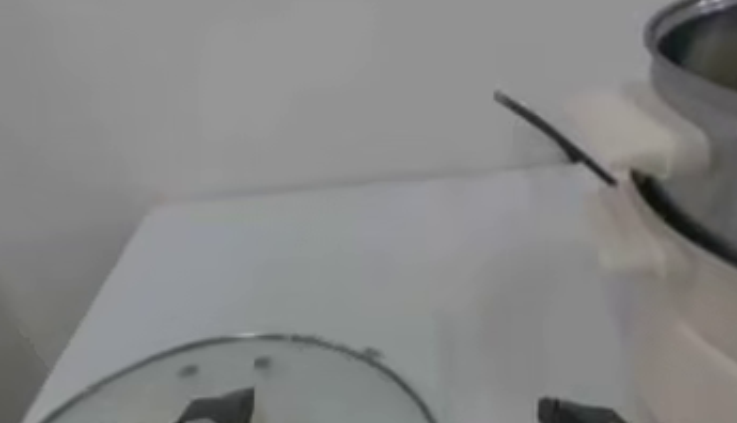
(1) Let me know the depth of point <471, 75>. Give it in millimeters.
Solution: 700
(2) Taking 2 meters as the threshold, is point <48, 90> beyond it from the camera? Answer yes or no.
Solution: no
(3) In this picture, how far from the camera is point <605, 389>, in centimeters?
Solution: 45.7
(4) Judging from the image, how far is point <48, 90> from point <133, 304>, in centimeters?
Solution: 26.5
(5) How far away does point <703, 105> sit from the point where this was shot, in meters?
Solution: 0.307
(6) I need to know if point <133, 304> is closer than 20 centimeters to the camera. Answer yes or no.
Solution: no
